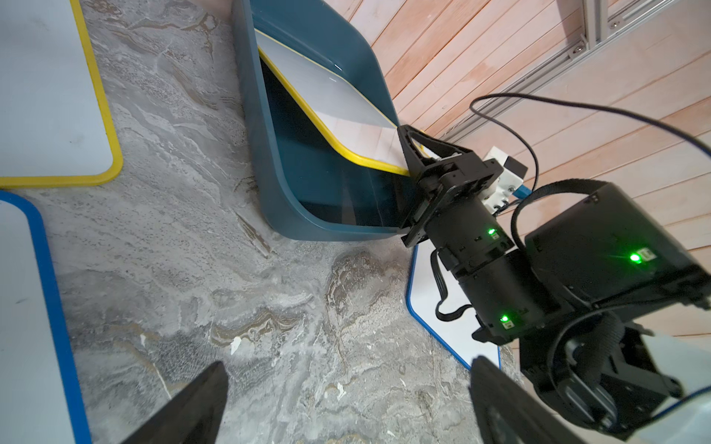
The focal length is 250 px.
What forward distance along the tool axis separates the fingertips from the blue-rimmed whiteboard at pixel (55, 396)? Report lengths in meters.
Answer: about 0.021 m
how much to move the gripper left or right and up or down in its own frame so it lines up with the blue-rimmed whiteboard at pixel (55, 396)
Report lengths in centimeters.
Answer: 16.3 cm left; 5.2 cm down
